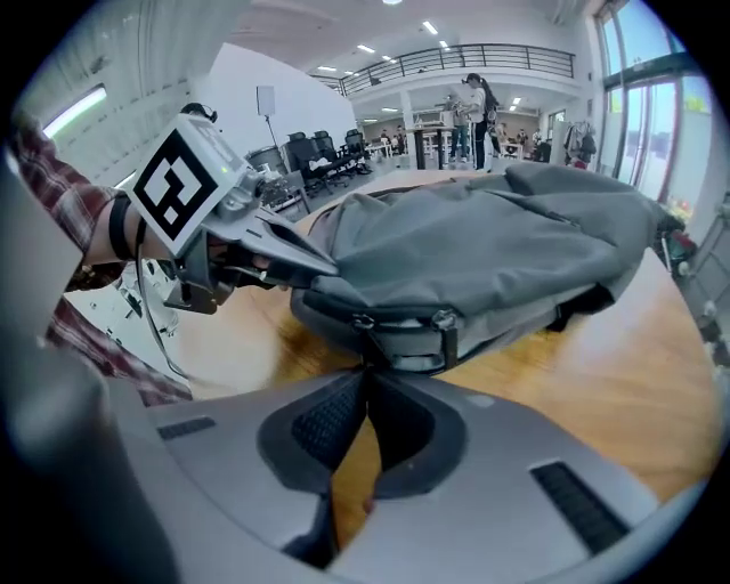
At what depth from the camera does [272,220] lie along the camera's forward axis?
15.8 cm

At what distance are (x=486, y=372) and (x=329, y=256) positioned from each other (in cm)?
19.1

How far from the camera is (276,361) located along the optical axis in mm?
168

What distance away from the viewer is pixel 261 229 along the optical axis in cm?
13.3

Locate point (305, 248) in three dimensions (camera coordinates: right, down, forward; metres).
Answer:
(-0.070, -0.041, 0.182)

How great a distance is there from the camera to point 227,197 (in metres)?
0.101

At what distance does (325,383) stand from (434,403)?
52mm

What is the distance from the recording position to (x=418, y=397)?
0.068 meters

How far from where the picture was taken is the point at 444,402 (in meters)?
0.060

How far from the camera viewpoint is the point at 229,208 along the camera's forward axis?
99mm

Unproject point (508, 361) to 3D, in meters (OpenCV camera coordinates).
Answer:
(0.117, 0.063, 0.114)

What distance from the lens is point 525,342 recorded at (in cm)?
11.9

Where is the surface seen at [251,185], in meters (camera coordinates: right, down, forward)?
(-0.103, -0.088, 0.122)

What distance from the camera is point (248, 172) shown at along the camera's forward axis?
118 mm

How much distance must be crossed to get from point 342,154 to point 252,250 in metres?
4.413
